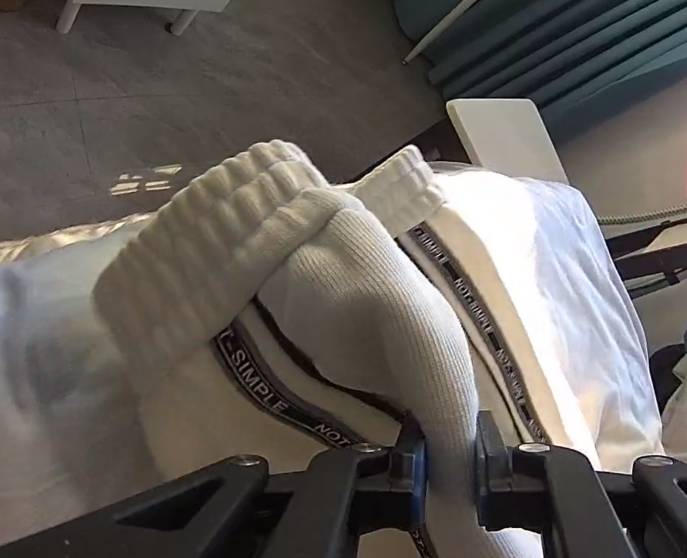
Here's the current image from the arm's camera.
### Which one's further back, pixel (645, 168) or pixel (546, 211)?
Pixel (645, 168), it's more distant.

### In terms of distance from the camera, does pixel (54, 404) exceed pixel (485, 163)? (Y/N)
N

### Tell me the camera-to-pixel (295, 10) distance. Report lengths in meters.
Maybe 1.49 m.

